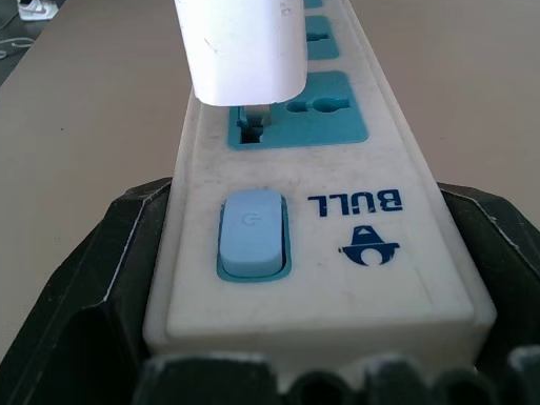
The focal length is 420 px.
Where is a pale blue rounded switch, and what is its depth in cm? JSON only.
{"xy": [252, 230], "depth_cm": 7.2}
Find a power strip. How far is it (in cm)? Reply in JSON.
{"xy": [382, 278], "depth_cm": 6.7}
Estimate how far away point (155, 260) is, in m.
0.07
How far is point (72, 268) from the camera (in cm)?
6.4
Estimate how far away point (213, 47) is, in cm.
8.0
